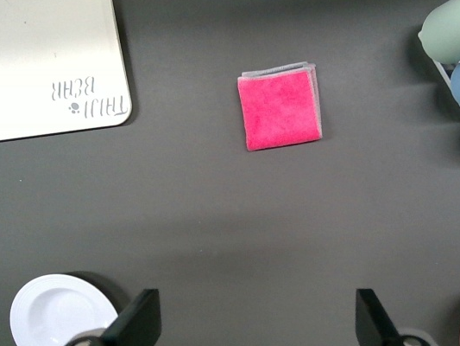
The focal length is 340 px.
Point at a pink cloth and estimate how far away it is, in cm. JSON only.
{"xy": [280, 97], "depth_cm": 51.5}
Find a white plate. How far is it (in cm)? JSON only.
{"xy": [59, 306], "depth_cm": 62.8}
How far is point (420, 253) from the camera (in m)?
0.55
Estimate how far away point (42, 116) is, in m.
0.57
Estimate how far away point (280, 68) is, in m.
0.52
